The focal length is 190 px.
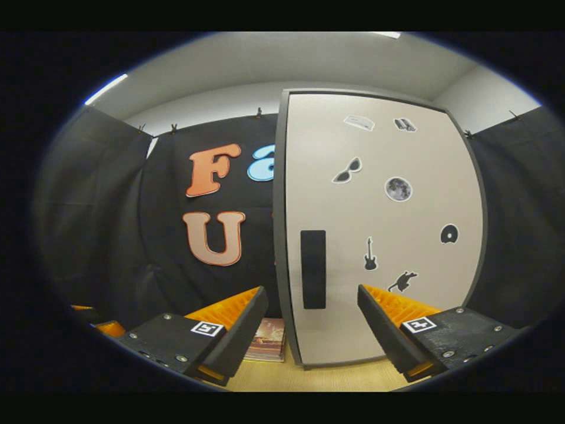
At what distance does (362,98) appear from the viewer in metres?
0.288

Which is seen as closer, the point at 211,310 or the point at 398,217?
the point at 211,310

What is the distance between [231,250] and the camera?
0.815m

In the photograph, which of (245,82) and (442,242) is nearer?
(442,242)

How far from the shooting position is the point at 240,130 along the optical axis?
898mm

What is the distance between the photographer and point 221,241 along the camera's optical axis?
82.4cm

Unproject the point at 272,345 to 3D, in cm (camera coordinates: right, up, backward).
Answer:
(-5.9, -56.4, -53.4)

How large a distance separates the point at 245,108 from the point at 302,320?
175.3 centimetres

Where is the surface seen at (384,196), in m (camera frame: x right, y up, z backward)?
(0.148, 0.027, -0.244)

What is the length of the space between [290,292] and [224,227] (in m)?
0.626

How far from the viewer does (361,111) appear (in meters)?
0.278

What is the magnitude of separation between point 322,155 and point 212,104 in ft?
5.969

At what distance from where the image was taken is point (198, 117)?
4.830 feet

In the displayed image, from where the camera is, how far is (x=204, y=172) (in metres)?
0.865

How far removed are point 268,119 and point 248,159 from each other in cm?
30.1

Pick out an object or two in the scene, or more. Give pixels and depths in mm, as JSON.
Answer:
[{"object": "door", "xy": [383, 235], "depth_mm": 239}, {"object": "handle", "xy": [313, 270], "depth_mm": 235}]

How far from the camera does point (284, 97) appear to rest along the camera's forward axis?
0.312m

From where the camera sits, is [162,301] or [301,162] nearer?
[301,162]
